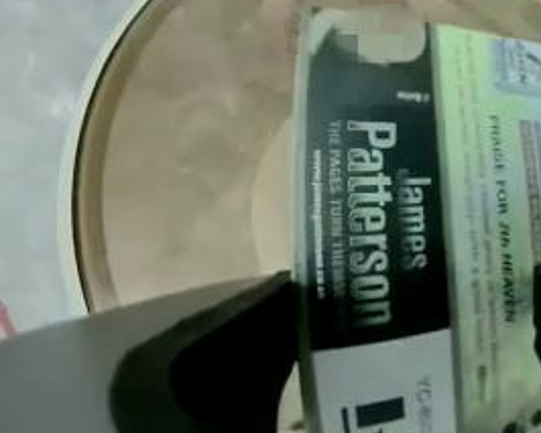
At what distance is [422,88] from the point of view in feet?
0.27

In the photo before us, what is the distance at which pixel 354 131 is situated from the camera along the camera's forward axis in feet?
0.27

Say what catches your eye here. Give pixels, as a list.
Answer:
- book (373,249)

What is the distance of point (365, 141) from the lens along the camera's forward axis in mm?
83

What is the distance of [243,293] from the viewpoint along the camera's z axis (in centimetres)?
8.5

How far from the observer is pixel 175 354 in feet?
0.20
